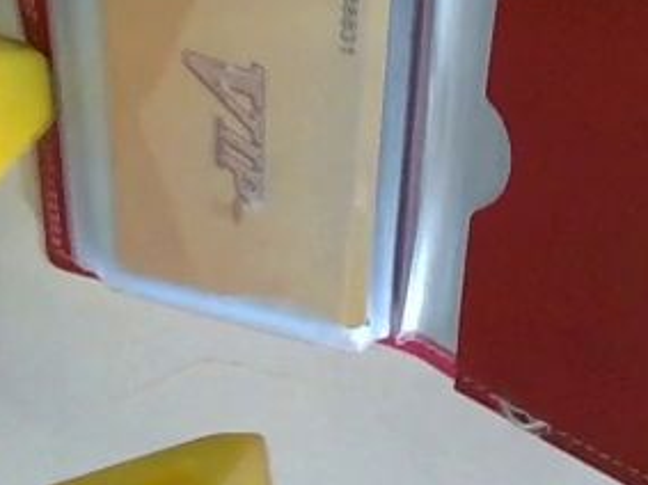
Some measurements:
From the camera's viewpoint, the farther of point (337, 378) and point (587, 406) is point (337, 378).
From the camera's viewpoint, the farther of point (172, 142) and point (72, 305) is point (72, 305).
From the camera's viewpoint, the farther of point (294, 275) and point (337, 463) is point (337, 463).
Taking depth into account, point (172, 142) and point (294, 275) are 3 cm apart.
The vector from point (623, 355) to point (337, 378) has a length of 7 cm.
